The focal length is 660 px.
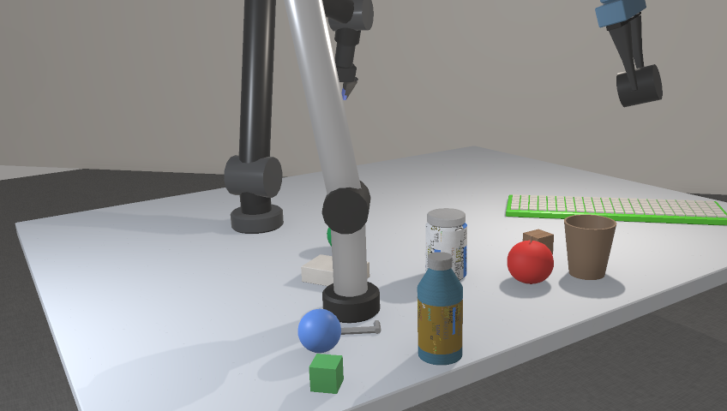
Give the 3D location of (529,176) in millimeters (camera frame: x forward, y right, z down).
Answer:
(1728, 432, -75)

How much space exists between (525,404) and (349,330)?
1094mm

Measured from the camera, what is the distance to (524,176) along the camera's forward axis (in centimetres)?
173.0

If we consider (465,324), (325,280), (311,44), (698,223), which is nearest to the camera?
(311,44)

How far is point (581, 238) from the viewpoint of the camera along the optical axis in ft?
3.427

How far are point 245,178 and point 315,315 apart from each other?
54.8 centimetres

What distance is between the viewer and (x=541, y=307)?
97.6cm

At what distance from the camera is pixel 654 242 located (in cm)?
122.3

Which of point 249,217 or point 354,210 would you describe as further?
point 249,217

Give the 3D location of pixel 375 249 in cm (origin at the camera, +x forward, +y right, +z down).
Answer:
(123.9, 2.3, 8.2)

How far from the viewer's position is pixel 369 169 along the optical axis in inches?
73.45

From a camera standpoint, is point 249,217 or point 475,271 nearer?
point 475,271

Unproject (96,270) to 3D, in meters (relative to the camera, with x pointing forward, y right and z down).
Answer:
(1.187, -0.478, 0.116)

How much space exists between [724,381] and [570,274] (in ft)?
3.744

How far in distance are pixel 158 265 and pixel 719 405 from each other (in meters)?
1.522

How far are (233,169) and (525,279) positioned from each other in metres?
0.627

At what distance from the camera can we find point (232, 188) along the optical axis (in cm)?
135.4

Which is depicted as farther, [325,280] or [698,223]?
[698,223]

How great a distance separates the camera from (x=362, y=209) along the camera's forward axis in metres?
0.904

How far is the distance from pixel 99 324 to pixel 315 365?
386 mm

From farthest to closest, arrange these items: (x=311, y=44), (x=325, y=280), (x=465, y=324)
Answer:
(x=325, y=280) → (x=465, y=324) → (x=311, y=44)

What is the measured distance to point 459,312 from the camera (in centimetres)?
82.0

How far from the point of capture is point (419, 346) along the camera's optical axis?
2.763 ft
